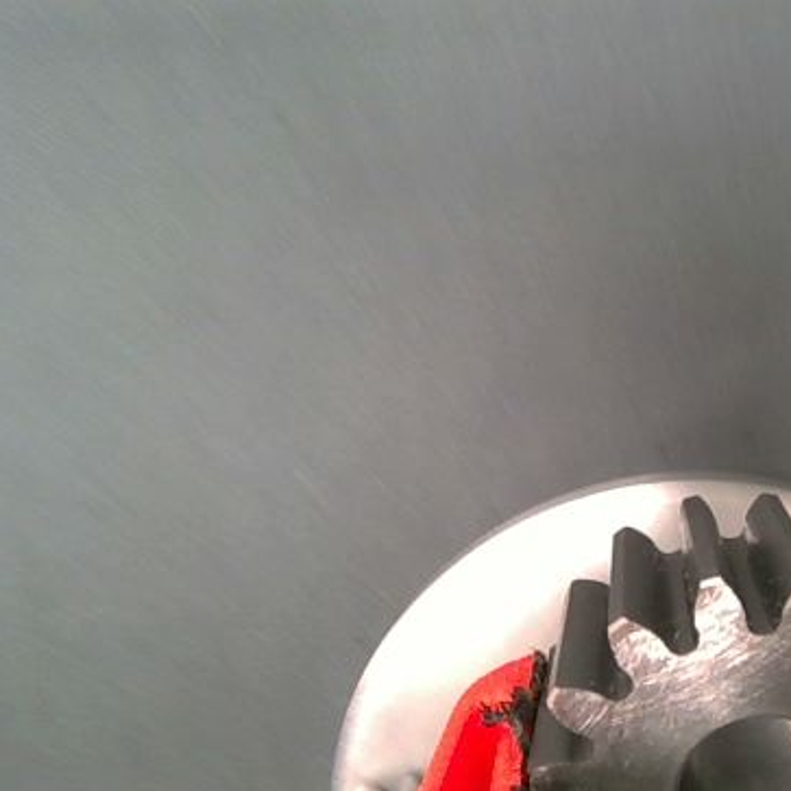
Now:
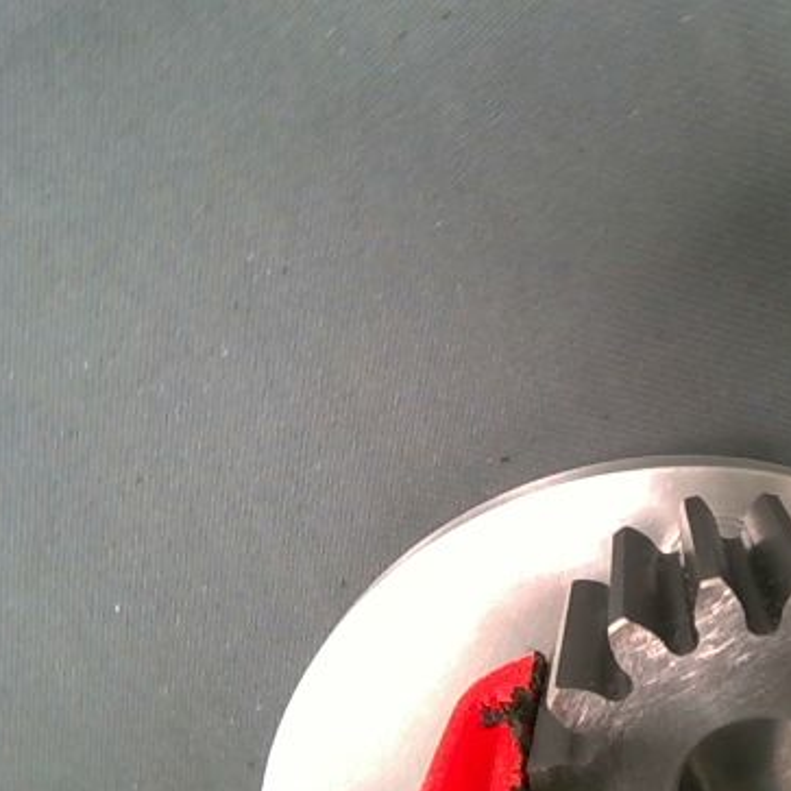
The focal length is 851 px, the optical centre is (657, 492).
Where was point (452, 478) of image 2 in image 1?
[613, 450]
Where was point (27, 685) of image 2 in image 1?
[201, 518]
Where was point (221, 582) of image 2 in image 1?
[395, 480]
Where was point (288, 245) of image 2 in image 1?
[551, 226]
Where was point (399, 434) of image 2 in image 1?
[584, 402]
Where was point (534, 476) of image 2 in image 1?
[680, 468]
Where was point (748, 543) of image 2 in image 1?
on the gripper
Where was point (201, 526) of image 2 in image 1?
[396, 428]
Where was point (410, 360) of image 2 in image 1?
[614, 346]
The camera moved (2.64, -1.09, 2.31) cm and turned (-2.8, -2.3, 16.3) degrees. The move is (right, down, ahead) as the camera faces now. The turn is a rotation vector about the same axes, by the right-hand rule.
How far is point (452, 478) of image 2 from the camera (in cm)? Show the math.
Same point in image 1: (613, 450)
Lens distortion: small
With the camera's turn undone = (613, 450) rotated by (2.8, 2.3, -16.3) degrees = (631, 418)
Shift in x = 631 - 452 = 179 px
Pixels from centre = 631 - 657 = -26 px
Depth = (focal length * move right - pixels from centre * move ahead) / shift = (851 * 2.64 - (-26) * 2.31) / 179 = (2246.64 - (-60.06)) / 179 = 2306.7 / 179 = 12.9 cm
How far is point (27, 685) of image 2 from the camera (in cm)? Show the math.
Same point in image 1: (201, 518)
Lens distortion: too large to triangulate
Estimated depth ~ 13.0 cm
